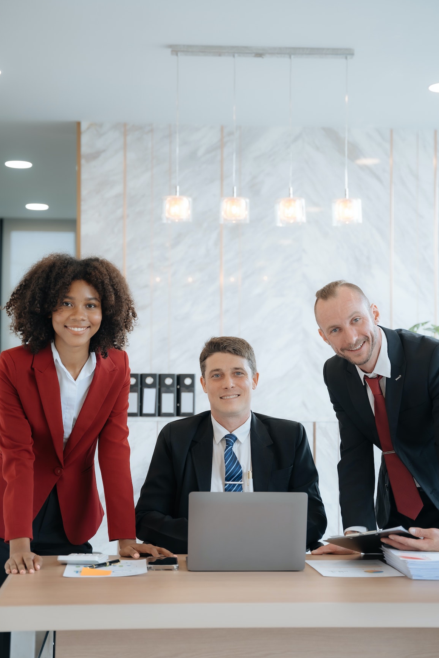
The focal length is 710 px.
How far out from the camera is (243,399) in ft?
8.08

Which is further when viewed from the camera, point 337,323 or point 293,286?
point 293,286

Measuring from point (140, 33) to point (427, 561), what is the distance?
2.74m

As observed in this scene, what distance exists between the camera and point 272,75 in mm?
3953

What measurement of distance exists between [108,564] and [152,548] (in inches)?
8.4

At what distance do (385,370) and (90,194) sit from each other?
3071mm

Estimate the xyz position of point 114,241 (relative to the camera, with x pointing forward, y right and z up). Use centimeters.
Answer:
(486, -72, 60)

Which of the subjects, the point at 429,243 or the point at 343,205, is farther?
the point at 429,243

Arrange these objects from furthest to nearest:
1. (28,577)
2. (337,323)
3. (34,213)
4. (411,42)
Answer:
(34,213), (411,42), (337,323), (28,577)

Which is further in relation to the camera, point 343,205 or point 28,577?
point 343,205

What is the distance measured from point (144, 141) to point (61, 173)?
5.14ft

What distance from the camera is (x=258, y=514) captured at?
1861 mm

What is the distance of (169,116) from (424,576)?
3643mm

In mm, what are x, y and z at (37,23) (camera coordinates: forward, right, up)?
(3324, -853, 1435)

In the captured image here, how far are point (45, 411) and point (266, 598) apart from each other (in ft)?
3.16

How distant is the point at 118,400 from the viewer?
2.38 m

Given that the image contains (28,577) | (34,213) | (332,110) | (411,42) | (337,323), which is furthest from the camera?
(34,213)

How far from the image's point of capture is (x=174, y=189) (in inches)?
192

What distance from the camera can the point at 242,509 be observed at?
185 centimetres

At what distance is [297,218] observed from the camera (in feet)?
12.8

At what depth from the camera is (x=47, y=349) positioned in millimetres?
2335

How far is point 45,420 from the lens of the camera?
2.28 meters

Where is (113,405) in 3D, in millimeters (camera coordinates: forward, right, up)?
(2370, -352, -255)
